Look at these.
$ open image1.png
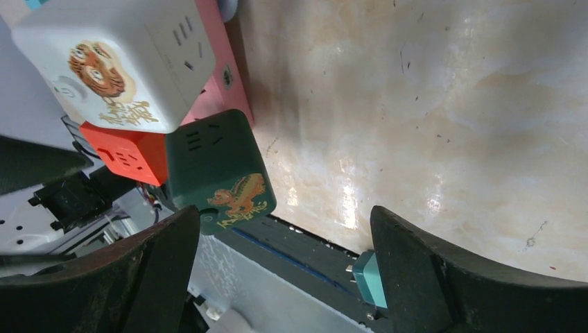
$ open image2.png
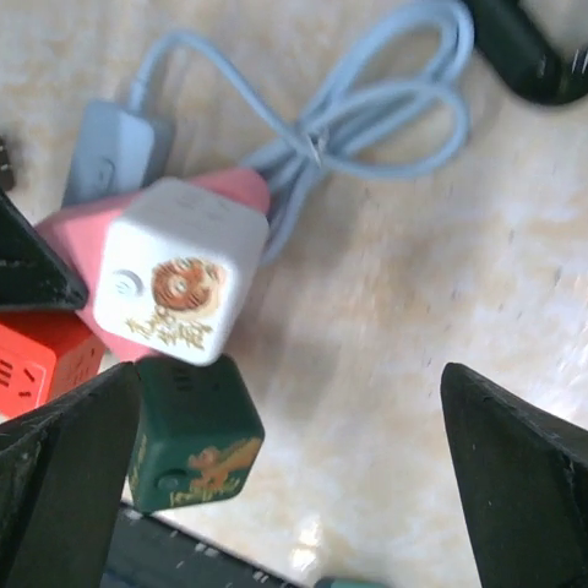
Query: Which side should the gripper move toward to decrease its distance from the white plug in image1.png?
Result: left
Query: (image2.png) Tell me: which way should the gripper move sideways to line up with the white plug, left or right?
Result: left
